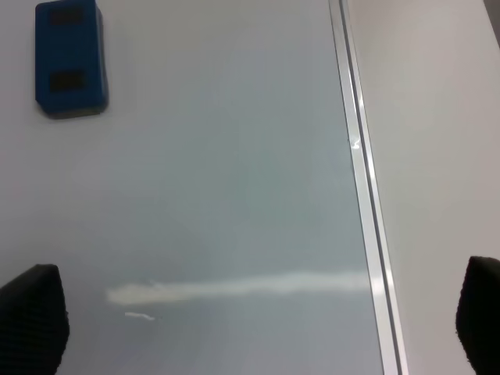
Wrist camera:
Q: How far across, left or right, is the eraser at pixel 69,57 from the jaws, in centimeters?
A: Relative to the jaws, the side-to-side position of the eraser at pixel 69,57 is 15.7 cm left.
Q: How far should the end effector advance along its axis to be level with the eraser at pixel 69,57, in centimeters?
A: The approach-axis offset between the TCP and the eraser at pixel 69,57 is 32.3 cm.
